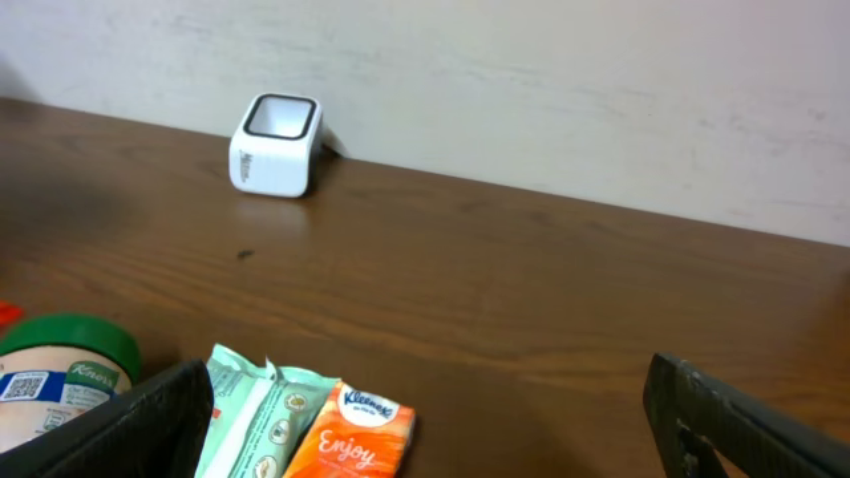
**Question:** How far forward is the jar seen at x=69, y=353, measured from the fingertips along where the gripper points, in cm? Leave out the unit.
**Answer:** 9.3

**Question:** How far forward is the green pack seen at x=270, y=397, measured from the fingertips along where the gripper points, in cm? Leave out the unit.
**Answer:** 10.8

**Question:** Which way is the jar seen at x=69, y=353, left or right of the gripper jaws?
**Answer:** left

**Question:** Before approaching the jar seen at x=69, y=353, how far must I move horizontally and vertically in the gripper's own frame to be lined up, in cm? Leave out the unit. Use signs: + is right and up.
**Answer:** -17.2, -6.7

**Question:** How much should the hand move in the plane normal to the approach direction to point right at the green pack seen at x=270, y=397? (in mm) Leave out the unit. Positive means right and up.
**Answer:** -85, -110

